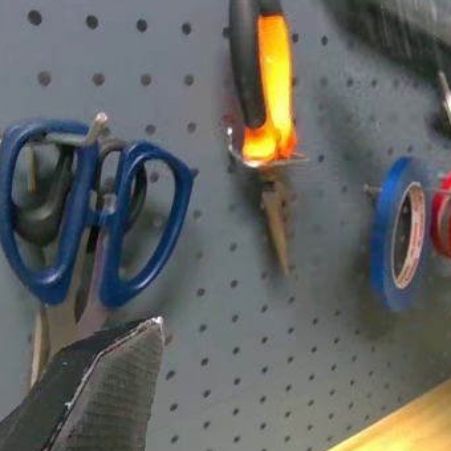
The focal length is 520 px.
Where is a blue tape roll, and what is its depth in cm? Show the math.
Position in the image: (403, 207)
Endpoints: (389, 308), (411, 157)
Size in the image = √((411 - 389)² + (308 - 157)²) = 153 px
Actual size ≈ 11.2 cm
Distance = focal length · actual size / size in the image = 520 · 11.2 / 153 = 38.1 cm
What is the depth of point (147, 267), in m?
0.253
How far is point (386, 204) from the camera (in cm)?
36.0
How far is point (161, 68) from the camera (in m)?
0.258
